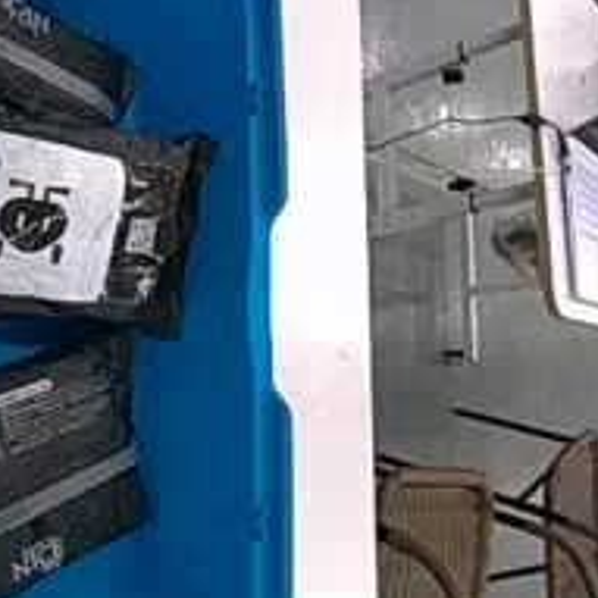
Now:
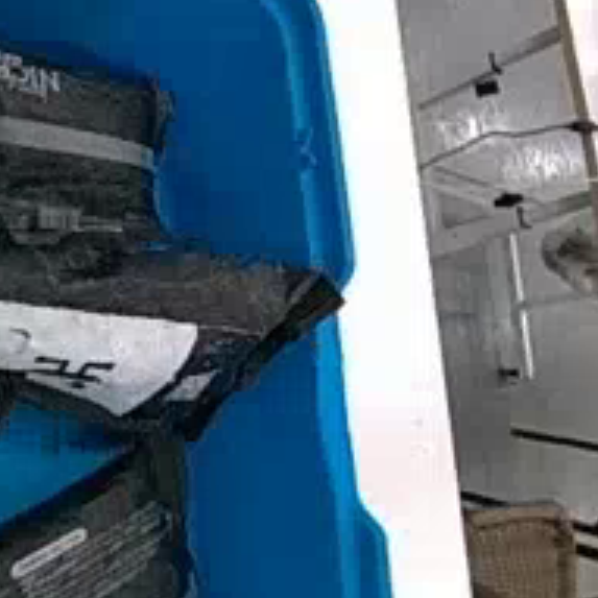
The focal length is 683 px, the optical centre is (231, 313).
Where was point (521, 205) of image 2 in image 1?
[473, 190]
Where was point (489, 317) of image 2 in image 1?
[440, 299]
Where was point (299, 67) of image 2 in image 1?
[256, 29]
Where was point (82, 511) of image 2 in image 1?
[49, 368]
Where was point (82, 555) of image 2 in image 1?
[48, 400]
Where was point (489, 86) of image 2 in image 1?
[455, 74]
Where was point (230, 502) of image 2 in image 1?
[170, 384]
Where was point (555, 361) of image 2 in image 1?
[499, 347]
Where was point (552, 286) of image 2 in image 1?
[502, 274]
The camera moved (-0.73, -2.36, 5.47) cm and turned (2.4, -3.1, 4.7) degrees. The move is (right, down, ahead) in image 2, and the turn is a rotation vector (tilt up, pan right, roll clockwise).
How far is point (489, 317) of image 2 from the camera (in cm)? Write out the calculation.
Same point in image 1: (440, 299)
Lens distortion: small
Without the rotation = (440, 299) rotated by (-2.4, 3.1, -4.7) degrees = (480, 309)
Shift in x = 480 - 489 = -9 px, too small to triangulate
Estimated depth ≈ 212.5 cm
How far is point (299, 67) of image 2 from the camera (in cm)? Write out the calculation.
Same point in image 1: (256, 29)
Lens distortion: small
Without the rotation = (256, 29) rotated by (-2.4, 3.1, -4.7) degrees = (270, 59)
Shift in x = 270 - 299 = -29 px
Pixels from centre = 270 - 231 = 39 px
Depth = (focal length × move right - pixels from centre × move ahead) / shift = (683 × (-0.73) - 39 × 5.47) / (-29) = (-498.59 - 213.33) / (-29) = -711.92 / (-29) = 24.5 cm
